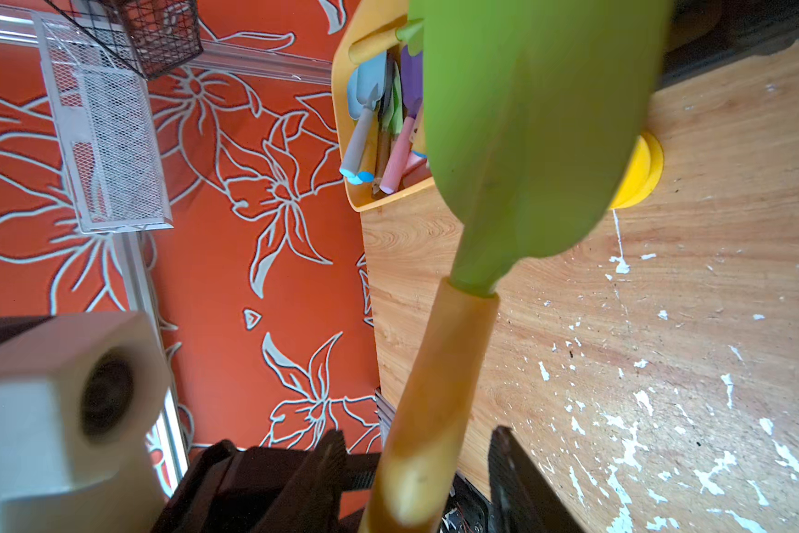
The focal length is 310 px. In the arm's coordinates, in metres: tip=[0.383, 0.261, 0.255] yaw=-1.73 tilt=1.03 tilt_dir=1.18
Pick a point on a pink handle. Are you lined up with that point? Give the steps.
Pink handle: at (398, 157)
Where the gripper would land if lowered vertically: (712, 299)
Gap right in the picture ≈ -0.332 m
Gap up in the picture ≈ 0.101 m
Picture right, in the arm's axes = (cos(yaw), sin(yaw)) = (cos(-1.73), sin(-1.73)) = (-0.159, -0.987)
Picture up, in the arm's axes = (-sin(yaw), cos(yaw)) = (0.987, -0.159)
Move = gap right × picture right + gap up × picture up = -0.332 × (-0.159, -0.987) + 0.101 × (0.987, -0.159) = (0.152, 0.312) m
Target = tip + move = (0.383, 0.261) + (0.152, 0.312) = (0.535, 0.573) m
Distance to move = √(0.152² + 0.312²) = 0.347 m
Lined up (within 0.02 m)? 0.347 ≥ 0.02, so no
